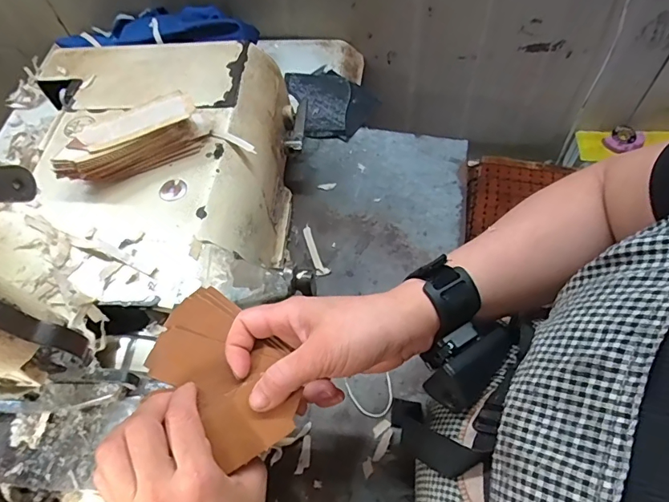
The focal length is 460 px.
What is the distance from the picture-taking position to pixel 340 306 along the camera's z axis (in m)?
0.297

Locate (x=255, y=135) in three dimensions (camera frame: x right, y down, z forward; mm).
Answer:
(-81, -118, 468)

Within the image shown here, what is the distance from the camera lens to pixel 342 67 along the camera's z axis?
669 mm

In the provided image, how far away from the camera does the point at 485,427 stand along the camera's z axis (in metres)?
0.283

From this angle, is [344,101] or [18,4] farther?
[18,4]

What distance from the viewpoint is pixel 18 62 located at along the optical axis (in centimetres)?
78.8

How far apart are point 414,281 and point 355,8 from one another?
498 mm

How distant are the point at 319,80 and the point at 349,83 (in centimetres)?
4.3

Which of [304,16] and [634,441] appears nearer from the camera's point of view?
[634,441]

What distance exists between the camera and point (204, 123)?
17.28 inches

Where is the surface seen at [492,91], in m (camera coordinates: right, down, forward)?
(0.251, -0.255, 0.729)

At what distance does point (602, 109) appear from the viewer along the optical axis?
2.392 ft

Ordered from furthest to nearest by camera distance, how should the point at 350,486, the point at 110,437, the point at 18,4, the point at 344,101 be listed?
the point at 18,4, the point at 344,101, the point at 350,486, the point at 110,437

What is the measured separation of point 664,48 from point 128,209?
0.728m

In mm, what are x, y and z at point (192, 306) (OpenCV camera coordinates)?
(-108, 43, 349)

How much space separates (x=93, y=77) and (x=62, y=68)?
43 mm

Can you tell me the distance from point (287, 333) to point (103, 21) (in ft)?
2.124

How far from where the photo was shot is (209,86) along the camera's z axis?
482 millimetres

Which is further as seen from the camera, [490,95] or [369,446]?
[490,95]

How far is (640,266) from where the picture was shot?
0.211 metres

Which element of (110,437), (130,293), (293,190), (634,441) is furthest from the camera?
(293,190)

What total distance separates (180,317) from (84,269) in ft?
0.315

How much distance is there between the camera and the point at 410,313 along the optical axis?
29.4 cm
